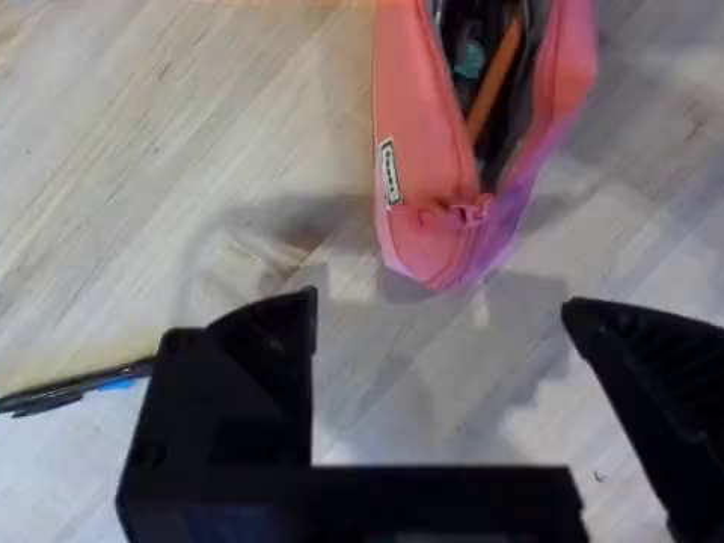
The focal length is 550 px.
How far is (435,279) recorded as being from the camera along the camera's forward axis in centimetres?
29.7

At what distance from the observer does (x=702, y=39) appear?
0.347m

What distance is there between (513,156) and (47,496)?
34.7 centimetres

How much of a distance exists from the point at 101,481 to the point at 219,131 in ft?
0.773

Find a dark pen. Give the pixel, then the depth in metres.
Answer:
[74, 391], 0.333 metres

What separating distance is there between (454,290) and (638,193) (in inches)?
4.88

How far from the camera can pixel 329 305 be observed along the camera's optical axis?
13.45 inches

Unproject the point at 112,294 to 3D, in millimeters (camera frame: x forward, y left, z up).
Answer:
(339, 159, -15)

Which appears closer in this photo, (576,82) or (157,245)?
(576,82)

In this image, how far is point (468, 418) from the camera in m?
0.344

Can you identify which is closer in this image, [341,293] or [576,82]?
[576,82]

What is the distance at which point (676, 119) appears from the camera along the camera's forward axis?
1.137 feet

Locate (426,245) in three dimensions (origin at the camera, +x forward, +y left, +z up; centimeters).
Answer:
(28.3, -3.2, 1.3)

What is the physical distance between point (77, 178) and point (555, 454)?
34.5 cm

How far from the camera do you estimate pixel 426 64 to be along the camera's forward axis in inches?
10.00

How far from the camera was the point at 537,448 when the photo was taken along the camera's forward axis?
34.5 cm

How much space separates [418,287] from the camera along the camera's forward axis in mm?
343
